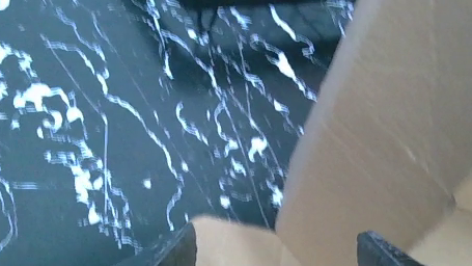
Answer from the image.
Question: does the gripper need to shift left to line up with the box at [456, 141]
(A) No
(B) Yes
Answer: (A) No

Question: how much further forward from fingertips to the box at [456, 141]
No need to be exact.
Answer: 1 cm.

